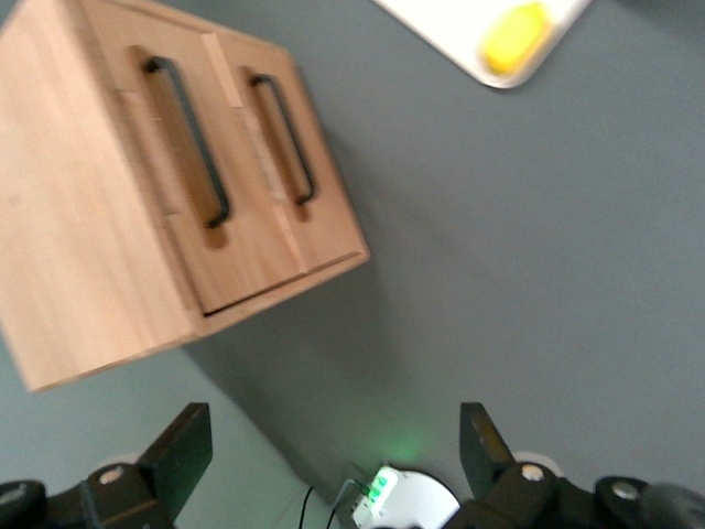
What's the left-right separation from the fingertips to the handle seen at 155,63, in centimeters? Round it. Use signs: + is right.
-18
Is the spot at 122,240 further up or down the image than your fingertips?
up
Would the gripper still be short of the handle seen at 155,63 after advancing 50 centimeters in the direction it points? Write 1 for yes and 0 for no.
0
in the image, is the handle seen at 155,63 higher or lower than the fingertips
higher
